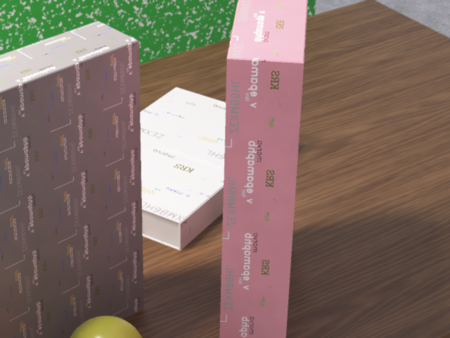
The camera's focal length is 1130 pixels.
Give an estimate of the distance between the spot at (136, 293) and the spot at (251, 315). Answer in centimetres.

14.7 centimeters.

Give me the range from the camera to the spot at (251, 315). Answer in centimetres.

92.0 centimeters.

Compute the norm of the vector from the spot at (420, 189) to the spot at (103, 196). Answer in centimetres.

42.2 centimeters.

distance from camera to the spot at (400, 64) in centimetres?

148.6 centimeters.

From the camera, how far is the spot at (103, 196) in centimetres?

94.4 centimeters.

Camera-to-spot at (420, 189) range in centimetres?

122.7 centimeters.

